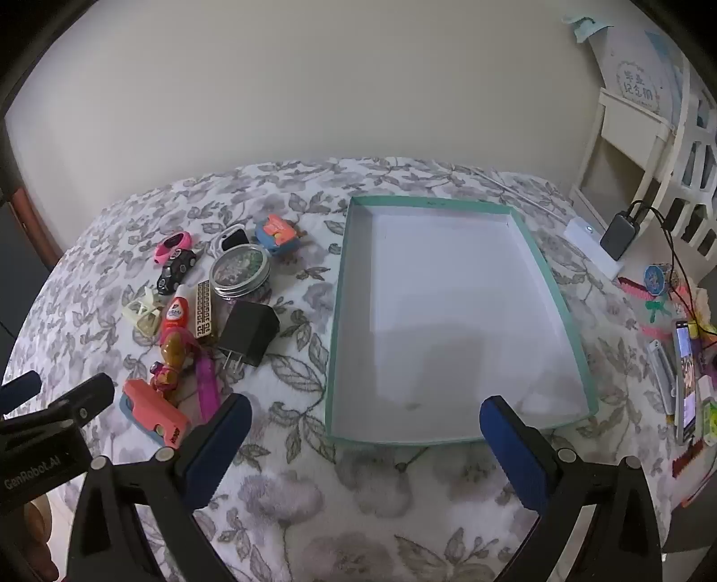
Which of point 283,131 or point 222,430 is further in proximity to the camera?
point 283,131

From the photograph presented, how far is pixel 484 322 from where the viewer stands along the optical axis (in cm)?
25.4

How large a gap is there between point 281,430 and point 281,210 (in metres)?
0.312

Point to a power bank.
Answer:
[621,235]

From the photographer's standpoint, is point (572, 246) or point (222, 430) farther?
point (572, 246)

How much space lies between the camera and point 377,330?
0.254 metres

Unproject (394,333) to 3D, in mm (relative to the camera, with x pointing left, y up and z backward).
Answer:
(-28, -17, -251)

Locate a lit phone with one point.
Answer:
(686, 381)

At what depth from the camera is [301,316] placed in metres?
0.267

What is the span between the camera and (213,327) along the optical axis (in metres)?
0.248

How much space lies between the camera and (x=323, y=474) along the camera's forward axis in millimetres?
182

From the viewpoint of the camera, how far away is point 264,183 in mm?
441

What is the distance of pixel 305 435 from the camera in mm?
200

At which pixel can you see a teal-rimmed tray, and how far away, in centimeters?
[448,204], 34.1 centimeters

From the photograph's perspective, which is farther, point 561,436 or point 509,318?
point 509,318

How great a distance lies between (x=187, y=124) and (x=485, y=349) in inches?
28.77

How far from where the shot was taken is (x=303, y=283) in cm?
29.3

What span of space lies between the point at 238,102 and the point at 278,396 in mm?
580

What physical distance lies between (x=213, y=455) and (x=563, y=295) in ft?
1.199

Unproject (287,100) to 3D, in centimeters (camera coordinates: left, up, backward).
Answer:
(15.1, 42.8, -41.1)
